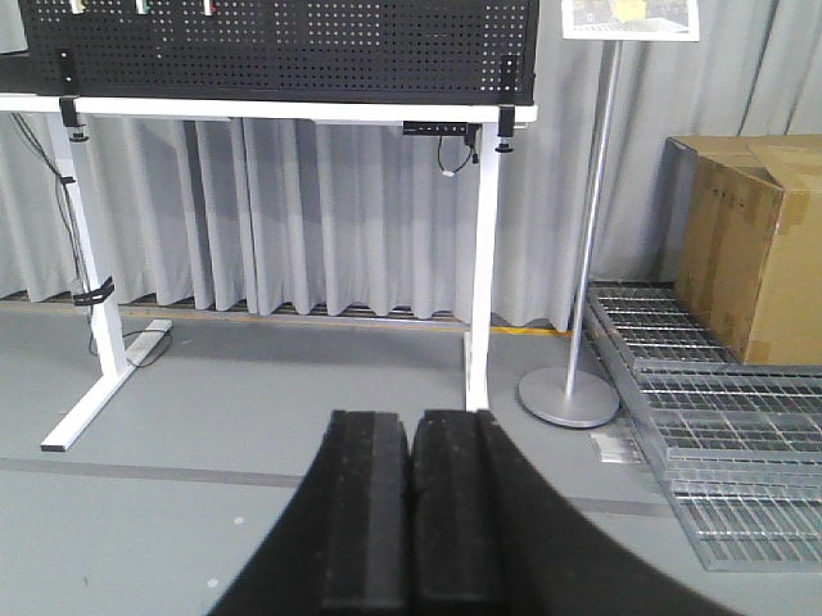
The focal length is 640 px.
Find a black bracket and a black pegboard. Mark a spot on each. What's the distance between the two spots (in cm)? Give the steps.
Black bracket: pixel (98, 295), depth ≈ 174.6 cm
Black pegboard: pixel (418, 51), depth ≈ 122.7 cm
Gap in the image plane ≈ 98.3 cm
Depth gap = 174.6 - 122.7 = 51.9 cm
Straight-line distance = sqrt(gap in the image plane^2 + depth gap^2) = sqrt(98.3^2 + 51.9^2) = 111.2 cm
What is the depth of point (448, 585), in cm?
7.6
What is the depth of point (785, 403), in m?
1.561
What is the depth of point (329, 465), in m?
0.099
